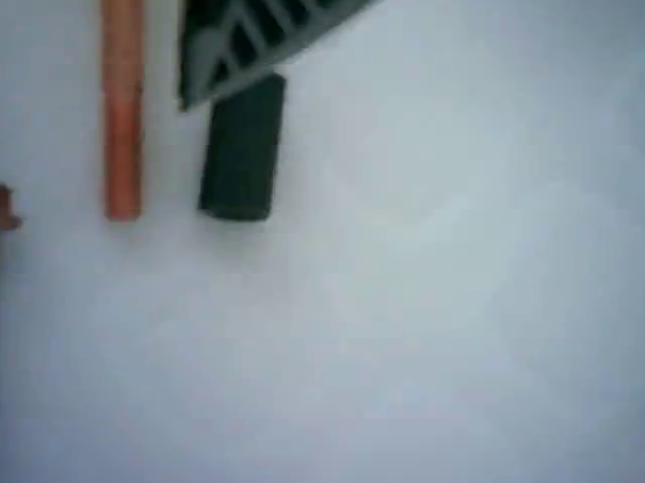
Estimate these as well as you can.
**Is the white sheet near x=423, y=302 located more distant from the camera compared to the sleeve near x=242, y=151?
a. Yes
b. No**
a

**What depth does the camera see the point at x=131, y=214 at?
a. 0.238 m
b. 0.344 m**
a

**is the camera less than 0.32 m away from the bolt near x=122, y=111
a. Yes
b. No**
a

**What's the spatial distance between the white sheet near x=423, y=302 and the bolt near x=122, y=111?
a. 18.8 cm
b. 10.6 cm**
a

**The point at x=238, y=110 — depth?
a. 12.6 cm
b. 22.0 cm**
b

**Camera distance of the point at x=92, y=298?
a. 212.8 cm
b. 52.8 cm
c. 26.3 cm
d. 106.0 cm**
c

